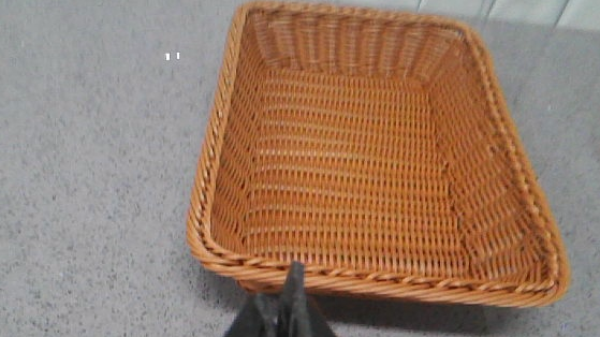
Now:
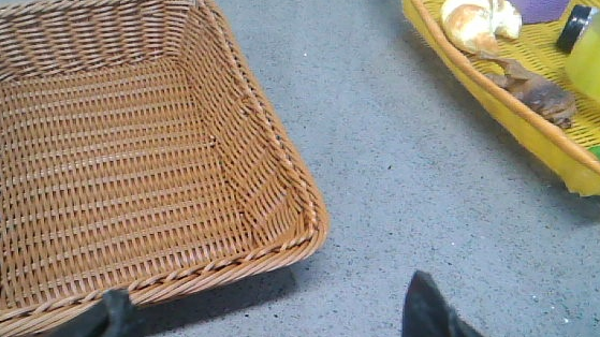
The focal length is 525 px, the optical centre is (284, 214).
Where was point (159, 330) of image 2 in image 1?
[364, 322]
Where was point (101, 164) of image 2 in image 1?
[341, 159]
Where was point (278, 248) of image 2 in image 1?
[513, 288]
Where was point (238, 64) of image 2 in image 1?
[495, 102]
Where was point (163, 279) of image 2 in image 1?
[398, 279]
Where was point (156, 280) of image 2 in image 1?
[391, 278]
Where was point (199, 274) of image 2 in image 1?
[432, 286]
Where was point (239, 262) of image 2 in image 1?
[472, 288]
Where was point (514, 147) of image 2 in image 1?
out of view
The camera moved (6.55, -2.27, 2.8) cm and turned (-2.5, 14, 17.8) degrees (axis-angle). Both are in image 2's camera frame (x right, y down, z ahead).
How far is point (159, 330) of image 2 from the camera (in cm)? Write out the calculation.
In image 1: (364, 322)
Lens distortion: small
Corrected for the turn = (364, 322) rotated by (2.5, -14, -17.8) degrees = (262, 288)
Shift in x = 262 − 159 = 103 px
Pixels from centre = 262 − 284 = -22 px
Depth = (focal length × move right − pixels from centre × move ahead) ÷ shift = (525 × 6.55 − (-22) × 2.8) ÷ 103 = (3438.75 − (-61.6)) ÷ 103 = 3500.35 ÷ 103 = 34.0 cm
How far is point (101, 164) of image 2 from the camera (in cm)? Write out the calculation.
In image 1: (341, 159)
Lens distortion: small
Corrected for the turn = (341, 159) rotated by (2.5, -14, -17.8) degrees = (191, 140)
Shift in x = 191 − 101 = 90 px
Pixels from centre = 191 − 284 = -93 px
Depth = (focal length × move right − pixels from centre × move ahead) ÷ shift = (525 × 6.55 − (-93) × 2.8) ÷ 90 = (3438.75 − (-260.4)) ÷ 90 = 3699.15 ÷ 90 = 41.1 cm
